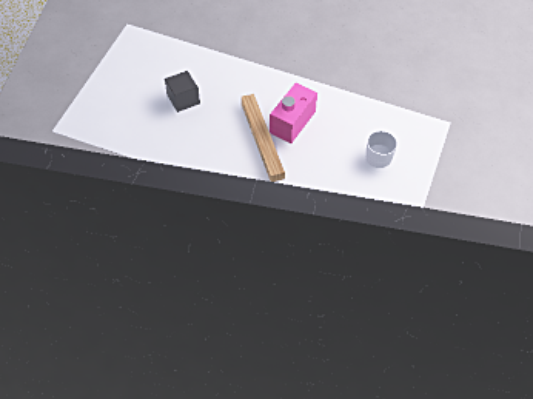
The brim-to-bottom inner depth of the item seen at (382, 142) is 3.4 centimeters.
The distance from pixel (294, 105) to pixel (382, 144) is 16.2 centimeters.
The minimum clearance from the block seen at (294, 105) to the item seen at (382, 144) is 11.4 centimeters.
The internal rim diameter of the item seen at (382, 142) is 4.7 centimeters.
